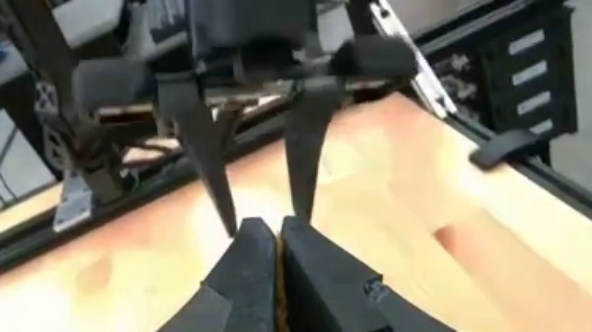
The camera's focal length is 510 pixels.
Question: Depth-wise, how much farther is the spot at [444, 62] than the spot at [268, 181]? In centimeters, please. Just the number.
Answer: 8.8

Question: Depth-wise, how much farther is the spot at [60, 328] than the spot at [485, 260]? In centimeters, please. Just the number.
Answer: 8.9

Question: Depth-wise, how much farther is the spot at [140, 10] than the spot at [573, 93]? In centimeters, please. Just the number.
Answer: 39.8

Question: Looking at this photo, what's the depth of the spot at [564, 90]? In centimeters, please. Just the number.
Answer: 70.8

